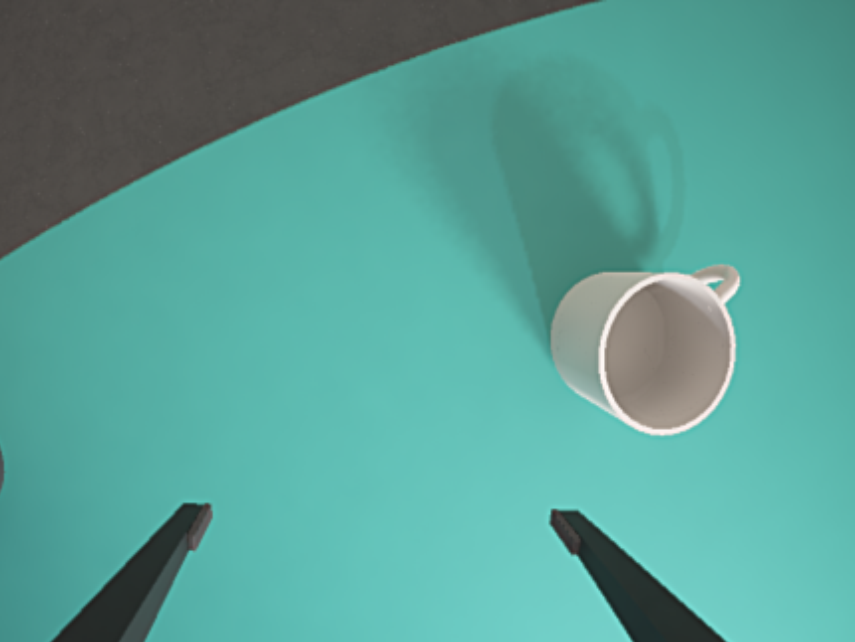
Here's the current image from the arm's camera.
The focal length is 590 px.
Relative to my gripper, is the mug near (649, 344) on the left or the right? Right.
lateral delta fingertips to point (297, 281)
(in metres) Left: 0.044 metres.
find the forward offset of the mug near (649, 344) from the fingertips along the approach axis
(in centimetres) 23.5 centimetres.
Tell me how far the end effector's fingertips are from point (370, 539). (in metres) 0.274 metres.
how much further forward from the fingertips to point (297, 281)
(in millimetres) 248 millimetres.
